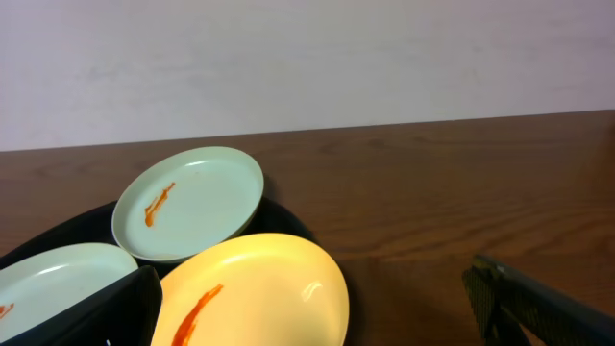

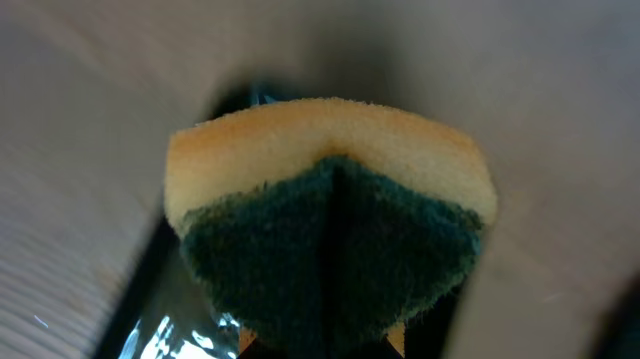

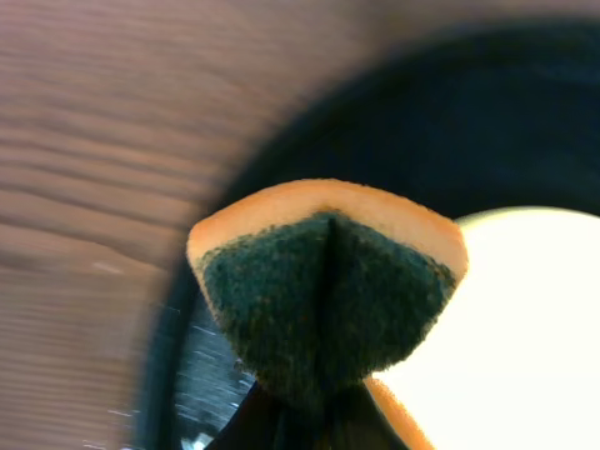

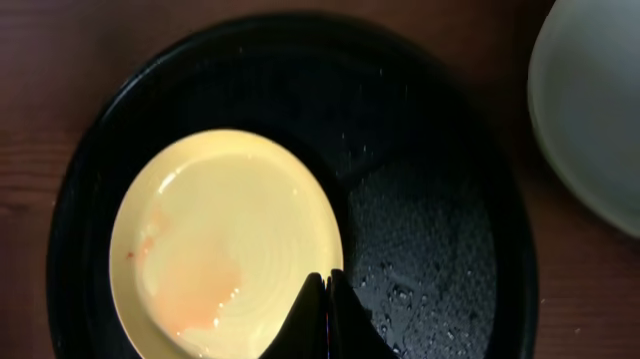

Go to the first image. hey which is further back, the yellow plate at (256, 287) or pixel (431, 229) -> pixel (431, 229)
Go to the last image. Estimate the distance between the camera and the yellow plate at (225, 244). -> 24.7 centimeters
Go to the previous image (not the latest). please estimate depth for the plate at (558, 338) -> 17.9 centimeters
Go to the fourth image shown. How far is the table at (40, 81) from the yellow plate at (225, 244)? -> 27.3 centimeters
